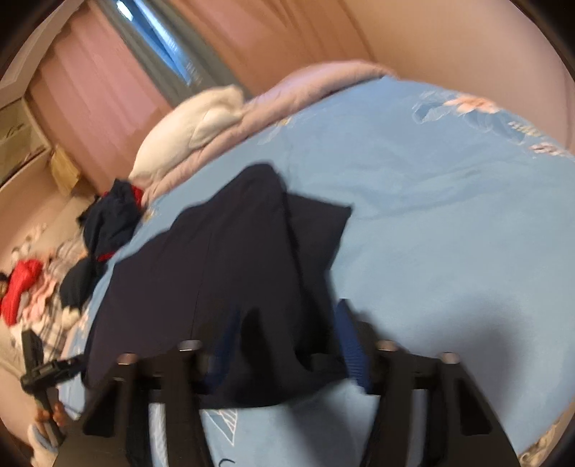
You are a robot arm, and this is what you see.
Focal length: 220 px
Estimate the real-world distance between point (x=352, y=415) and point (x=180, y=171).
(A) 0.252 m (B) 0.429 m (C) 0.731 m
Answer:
(C)
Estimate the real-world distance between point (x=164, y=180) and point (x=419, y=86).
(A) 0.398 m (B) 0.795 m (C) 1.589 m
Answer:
(B)
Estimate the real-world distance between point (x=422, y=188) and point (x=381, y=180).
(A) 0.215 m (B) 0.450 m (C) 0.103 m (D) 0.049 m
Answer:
(D)
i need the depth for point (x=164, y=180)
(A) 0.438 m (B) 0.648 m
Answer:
(B)
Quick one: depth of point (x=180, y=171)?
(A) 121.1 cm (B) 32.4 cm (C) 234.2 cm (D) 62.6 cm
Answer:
(D)
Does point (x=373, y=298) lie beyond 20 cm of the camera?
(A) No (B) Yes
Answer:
(A)
